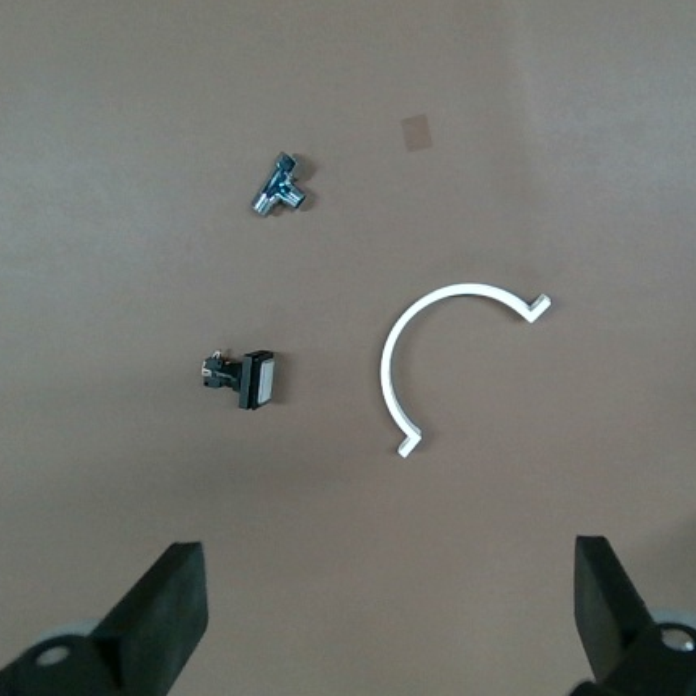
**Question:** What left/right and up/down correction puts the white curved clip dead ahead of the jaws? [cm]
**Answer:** Translate 9.8 cm right and 3.0 cm up.

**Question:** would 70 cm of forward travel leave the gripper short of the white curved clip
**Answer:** Nope.

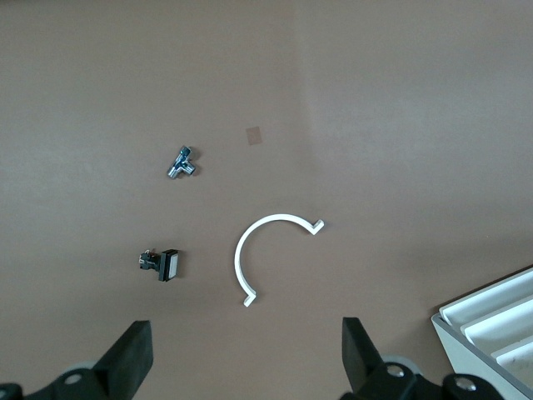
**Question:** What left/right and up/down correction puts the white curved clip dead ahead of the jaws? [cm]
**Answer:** Translate 2.6 cm right and 0.4 cm up.

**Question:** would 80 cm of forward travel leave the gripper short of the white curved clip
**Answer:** Nope.

